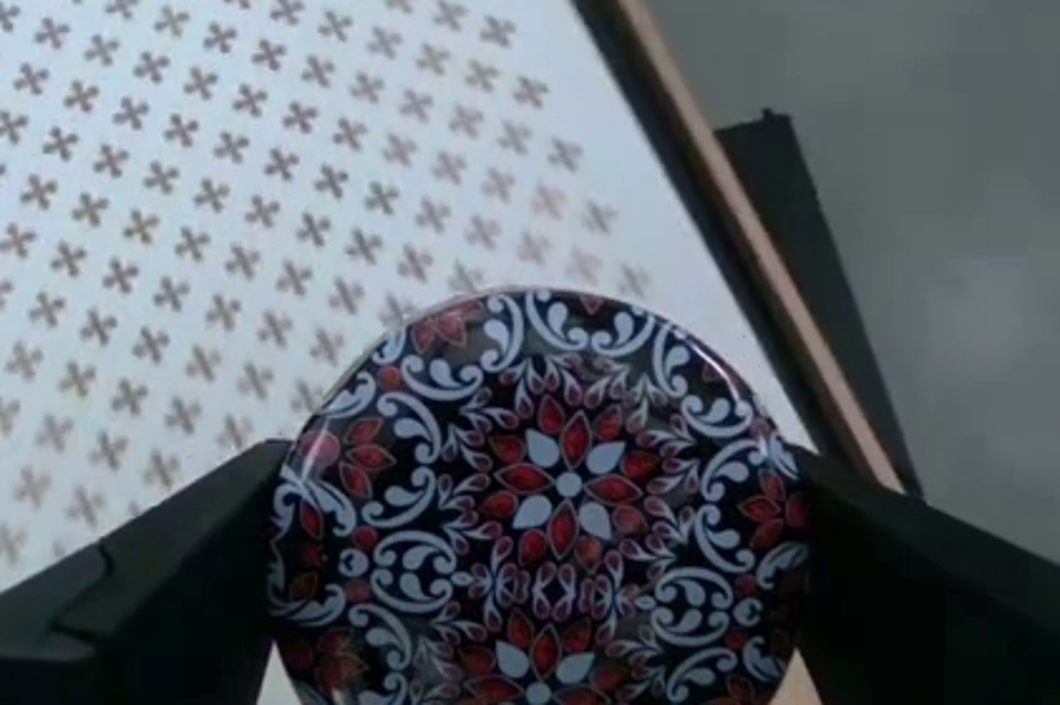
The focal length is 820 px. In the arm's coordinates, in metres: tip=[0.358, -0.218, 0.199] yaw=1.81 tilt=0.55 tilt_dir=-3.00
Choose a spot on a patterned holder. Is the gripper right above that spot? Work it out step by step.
Patterned holder: pixel (540, 532)
Spot straight below the gripper: (539, 482)
Offset right in the image ≈ -0.002 m
Offset up in the image ≈ -0.006 m
Image right, in the arm's axes = (cos(yaw), sin(yaw)) = (cos(1.81), sin(1.81)) = (-0.237, 0.972)
Image up, in the arm's axes = (-sin(yaw), cos(yaw)) = (-0.972, -0.237)
Move = offset right × image right + offset up × image up = -0.002 × (-0.237, 0.972) + (-0.006) × (-0.972, -0.237) = (0.006, -0.001) m
New position = tip + move = (0.358, -0.218) + (0.006, -0.001) = (0.364, -0.219) m
Length of the move = √(0.006² + (-0.001)²) = 0.006 m
Lined up (within 0.02 m)? 0.006 < 0.02, so yes
